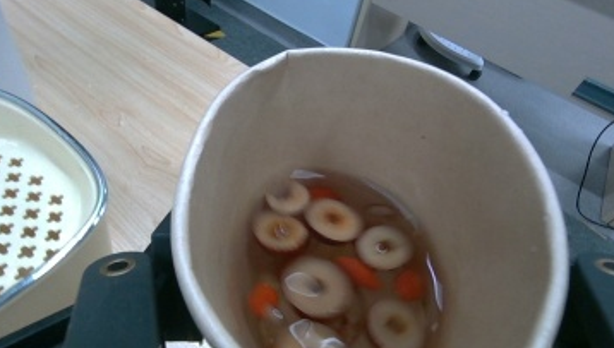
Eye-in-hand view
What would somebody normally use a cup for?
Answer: Holding drinks or liquid food
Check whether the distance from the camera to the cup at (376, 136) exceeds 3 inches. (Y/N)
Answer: Y
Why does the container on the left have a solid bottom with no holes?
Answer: It actually has cross-shaped holes or marks.
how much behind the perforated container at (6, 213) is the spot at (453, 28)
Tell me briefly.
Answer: 43.8 inches more distance.
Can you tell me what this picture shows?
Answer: A robot's wrist camera or hand-held gripper looks down into a pale cup of brownish liquid with round slices and orange-red pieces, with a wood-look table and a perforated cream container to the left.
